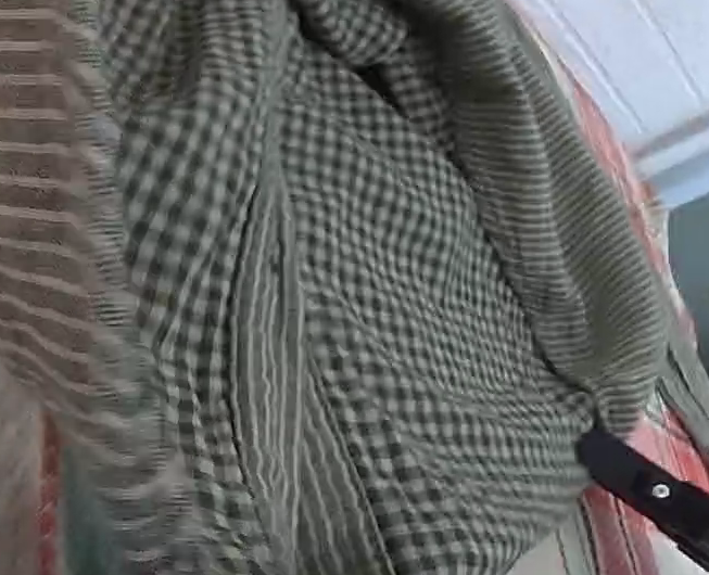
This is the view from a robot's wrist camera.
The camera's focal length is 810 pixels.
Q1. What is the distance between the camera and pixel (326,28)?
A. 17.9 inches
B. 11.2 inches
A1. B.

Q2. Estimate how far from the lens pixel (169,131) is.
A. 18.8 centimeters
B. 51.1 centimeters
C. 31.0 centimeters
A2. A.

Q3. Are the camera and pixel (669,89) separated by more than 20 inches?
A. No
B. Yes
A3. B.

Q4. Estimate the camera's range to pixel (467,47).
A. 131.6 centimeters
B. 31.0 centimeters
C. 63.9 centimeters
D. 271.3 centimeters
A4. B.

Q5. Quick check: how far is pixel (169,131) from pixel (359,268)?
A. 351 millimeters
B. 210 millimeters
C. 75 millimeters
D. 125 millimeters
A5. C.

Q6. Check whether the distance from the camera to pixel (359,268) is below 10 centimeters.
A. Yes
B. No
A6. B.

